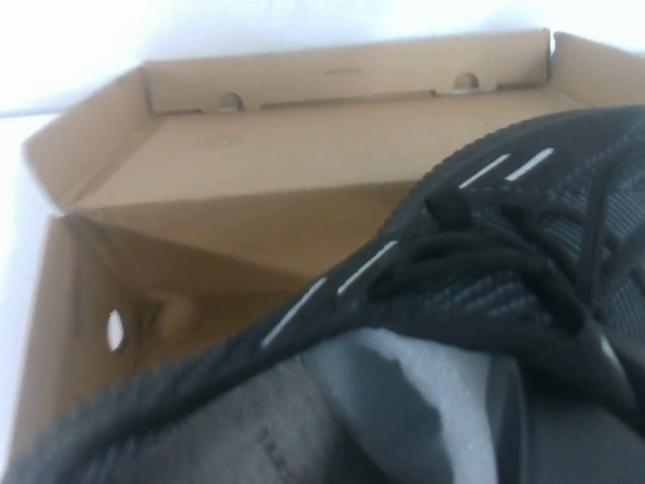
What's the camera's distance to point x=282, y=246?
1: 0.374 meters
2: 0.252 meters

1

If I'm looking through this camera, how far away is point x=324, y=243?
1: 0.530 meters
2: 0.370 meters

2

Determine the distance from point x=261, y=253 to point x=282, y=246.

0.015 meters

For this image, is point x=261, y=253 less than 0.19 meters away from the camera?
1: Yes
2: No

2

